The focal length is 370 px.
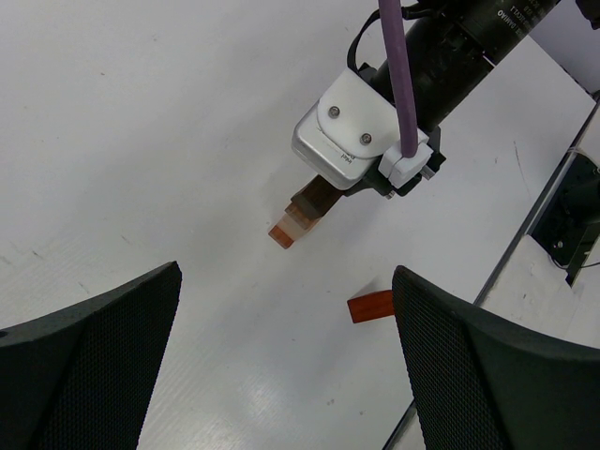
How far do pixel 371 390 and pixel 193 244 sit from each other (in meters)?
0.275

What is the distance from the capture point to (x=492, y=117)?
23.25 inches

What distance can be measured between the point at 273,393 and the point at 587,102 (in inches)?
28.85

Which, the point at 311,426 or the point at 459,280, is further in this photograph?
the point at 459,280

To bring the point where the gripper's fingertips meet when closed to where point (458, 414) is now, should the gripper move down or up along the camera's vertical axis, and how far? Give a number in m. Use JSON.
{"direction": "down", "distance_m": 0.027}

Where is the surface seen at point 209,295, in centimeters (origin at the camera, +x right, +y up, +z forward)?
(-10.1, -7.8, 41.7)

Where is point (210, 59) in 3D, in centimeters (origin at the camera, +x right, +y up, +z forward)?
(-11.7, 22.3, 48.4)

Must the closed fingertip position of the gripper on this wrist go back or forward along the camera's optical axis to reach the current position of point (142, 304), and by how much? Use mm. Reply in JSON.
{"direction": "back", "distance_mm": 35}

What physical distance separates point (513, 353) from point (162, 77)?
0.496 meters

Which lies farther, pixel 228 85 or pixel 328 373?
pixel 228 85

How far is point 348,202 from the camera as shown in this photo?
48.8cm

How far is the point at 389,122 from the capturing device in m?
0.177

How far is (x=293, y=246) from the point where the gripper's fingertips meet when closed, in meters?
0.306

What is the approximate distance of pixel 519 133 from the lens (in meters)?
0.599

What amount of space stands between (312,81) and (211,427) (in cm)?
45.4

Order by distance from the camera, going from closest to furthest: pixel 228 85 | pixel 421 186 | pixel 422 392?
1. pixel 422 392
2. pixel 228 85
3. pixel 421 186

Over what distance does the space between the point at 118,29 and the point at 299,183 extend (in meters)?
0.301

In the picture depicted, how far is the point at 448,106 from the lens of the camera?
0.763 ft

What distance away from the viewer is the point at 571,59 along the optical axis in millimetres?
686

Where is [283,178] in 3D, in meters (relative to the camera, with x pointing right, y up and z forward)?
(-0.019, 0.063, 0.473)

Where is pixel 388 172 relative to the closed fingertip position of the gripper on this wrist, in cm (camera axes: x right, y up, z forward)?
(4.8, 4.3, 2.2)

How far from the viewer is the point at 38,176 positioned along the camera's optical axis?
0.399 m

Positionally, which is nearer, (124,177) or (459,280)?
(124,177)

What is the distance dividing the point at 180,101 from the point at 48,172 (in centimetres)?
17.2

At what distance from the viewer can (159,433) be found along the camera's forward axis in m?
0.373

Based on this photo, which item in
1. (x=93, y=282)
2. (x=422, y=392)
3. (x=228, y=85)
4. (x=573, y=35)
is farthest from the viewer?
(x=573, y=35)

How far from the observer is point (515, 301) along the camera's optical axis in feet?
1.698
